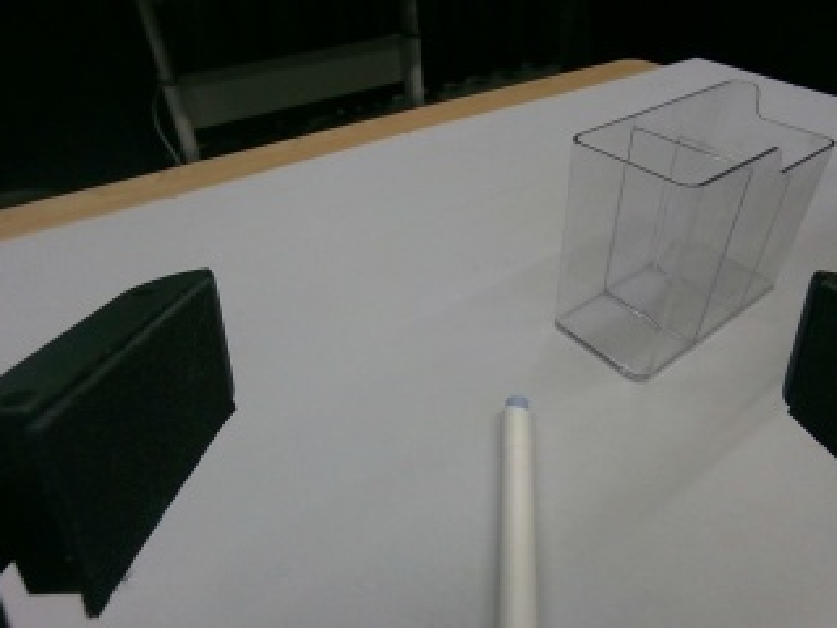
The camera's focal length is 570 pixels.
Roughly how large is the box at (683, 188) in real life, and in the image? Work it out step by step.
True span ≈ 16.2 cm
Opposite edges: (607, 362), (730, 82)
Apparent span = √((730 - 607)² + (362 - 82)²) = 306 px
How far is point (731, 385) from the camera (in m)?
0.270
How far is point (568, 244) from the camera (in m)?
0.269
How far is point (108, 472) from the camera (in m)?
0.063
